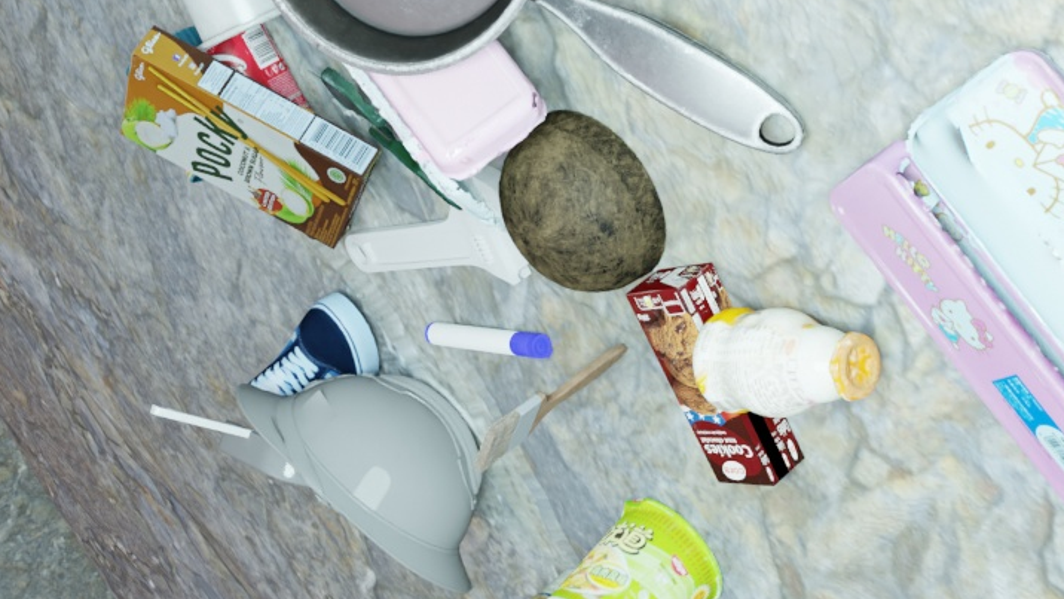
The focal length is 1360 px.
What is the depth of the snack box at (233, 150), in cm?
102.0
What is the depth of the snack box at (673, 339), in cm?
85.0
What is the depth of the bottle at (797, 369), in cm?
76.8
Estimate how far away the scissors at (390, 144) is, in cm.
96.8
